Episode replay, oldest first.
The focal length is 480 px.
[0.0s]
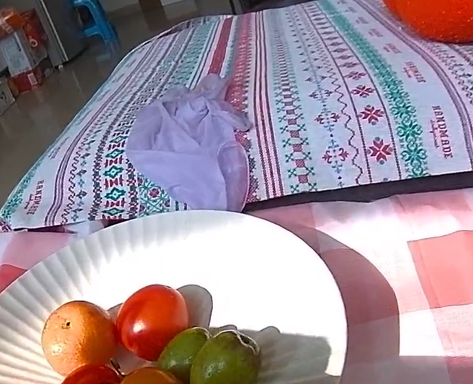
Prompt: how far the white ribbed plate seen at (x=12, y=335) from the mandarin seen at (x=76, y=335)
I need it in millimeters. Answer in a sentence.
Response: As the crow flies, the white ribbed plate seen at (x=12, y=335) to the mandarin seen at (x=76, y=335) is 60mm.

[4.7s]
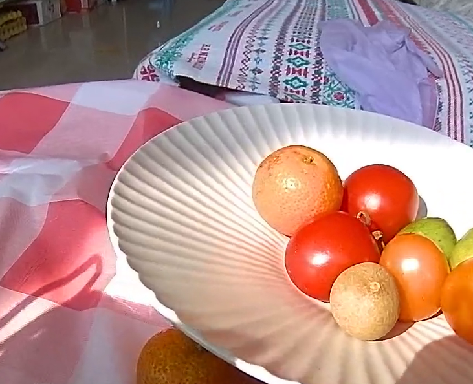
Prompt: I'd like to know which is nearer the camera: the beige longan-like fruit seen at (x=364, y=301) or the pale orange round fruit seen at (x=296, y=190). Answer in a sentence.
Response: In the depth comparison of the beige longan-like fruit seen at (x=364, y=301) and the pale orange round fruit seen at (x=296, y=190), the closer one is the beige longan-like fruit.

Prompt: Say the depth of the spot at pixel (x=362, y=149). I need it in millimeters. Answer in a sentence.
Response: The range from the camera to the spot at pixel (x=362, y=149) is 271mm.

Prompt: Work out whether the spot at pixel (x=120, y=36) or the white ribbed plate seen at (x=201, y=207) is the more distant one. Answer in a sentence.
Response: When the spot at pixel (x=120, y=36) and the white ribbed plate seen at (x=201, y=207) are compared by camera distance, the farther is the spot at pixel (x=120, y=36).

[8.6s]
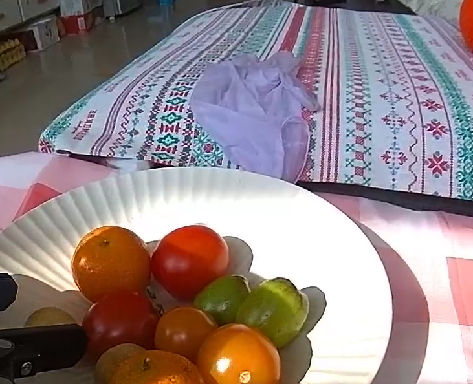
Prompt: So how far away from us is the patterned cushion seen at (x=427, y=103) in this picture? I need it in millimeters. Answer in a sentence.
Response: The patterned cushion seen at (x=427, y=103) sits 346mm from the camera.

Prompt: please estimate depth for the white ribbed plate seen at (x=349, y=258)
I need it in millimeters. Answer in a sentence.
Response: Measured from the camera, the white ribbed plate seen at (x=349, y=258) is 230mm away.

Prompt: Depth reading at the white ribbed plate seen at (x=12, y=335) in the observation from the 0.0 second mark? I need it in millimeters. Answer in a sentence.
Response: The distance between the lens and the white ribbed plate seen at (x=12, y=335) in the observation from the 0.0 second mark is 251mm.

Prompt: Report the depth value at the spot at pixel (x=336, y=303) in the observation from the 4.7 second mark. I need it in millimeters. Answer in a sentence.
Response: The camera sees the spot at pixel (x=336, y=303) in the observation from the 4.7 second mark at a depth of 162mm.

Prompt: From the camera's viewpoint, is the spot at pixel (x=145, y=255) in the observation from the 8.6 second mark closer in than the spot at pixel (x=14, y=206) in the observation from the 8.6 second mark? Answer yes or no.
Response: Yes

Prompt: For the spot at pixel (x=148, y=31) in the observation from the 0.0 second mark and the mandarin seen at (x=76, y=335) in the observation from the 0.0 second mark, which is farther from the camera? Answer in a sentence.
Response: Between the mandarin seen at (x=76, y=335) in the observation from the 0.0 second mark and the spot at pixel (x=148, y=31) in the observation from the 0.0 second mark, the one that lies farther from the camera is the spot at pixel (x=148, y=31) in the observation from the 0.0 second mark.

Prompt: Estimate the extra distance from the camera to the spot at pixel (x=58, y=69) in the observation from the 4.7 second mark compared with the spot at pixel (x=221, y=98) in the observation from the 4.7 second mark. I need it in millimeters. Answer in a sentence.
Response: The depth of the spot at pixel (x=58, y=69) in the observation from the 4.7 second mark minus the depth of the spot at pixel (x=221, y=98) in the observation from the 4.7 second mark comes out to 1391mm.

